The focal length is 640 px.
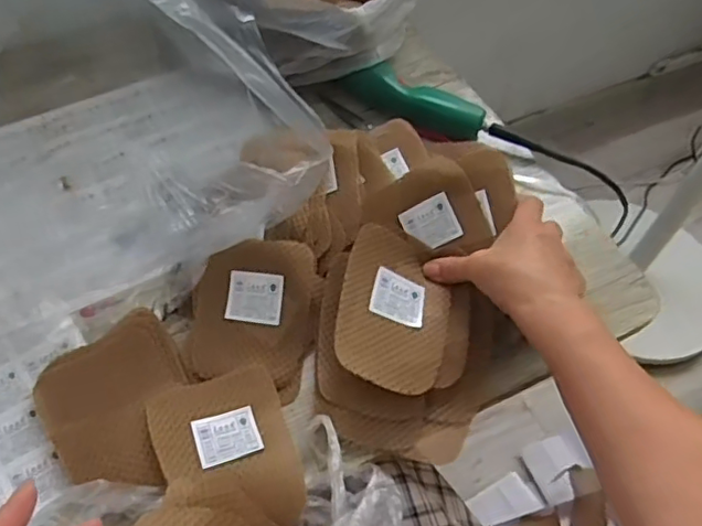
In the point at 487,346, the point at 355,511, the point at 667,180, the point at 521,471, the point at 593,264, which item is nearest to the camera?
the point at 355,511

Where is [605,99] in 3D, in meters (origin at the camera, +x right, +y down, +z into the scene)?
(0.640, -0.415, 1.655)

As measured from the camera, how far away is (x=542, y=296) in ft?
1.486

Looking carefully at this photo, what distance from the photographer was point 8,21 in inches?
27.74

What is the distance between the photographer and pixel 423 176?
0.555 metres

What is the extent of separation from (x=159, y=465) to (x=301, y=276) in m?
0.181

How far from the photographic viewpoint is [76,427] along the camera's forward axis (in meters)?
0.466

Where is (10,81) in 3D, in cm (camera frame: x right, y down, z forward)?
(-39.4, -21.1, 70.6)

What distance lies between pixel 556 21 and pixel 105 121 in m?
1.257

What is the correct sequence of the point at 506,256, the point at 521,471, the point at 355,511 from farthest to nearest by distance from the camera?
the point at 521,471 > the point at 506,256 > the point at 355,511

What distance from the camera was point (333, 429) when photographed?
469 mm

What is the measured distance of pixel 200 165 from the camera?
2.087ft

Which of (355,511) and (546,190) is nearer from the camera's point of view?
(355,511)

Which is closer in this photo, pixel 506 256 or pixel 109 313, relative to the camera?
pixel 506 256

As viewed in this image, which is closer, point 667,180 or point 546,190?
point 546,190

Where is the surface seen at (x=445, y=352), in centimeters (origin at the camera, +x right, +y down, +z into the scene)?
(7.3, 7.0, 51.4)

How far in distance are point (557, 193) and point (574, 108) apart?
108.4cm

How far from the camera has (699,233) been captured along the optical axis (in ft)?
4.893

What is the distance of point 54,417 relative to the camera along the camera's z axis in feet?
1.548

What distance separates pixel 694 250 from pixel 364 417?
1044 mm

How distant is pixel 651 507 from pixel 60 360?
416 millimetres

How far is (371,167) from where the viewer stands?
580mm

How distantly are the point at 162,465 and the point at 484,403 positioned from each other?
0.253m
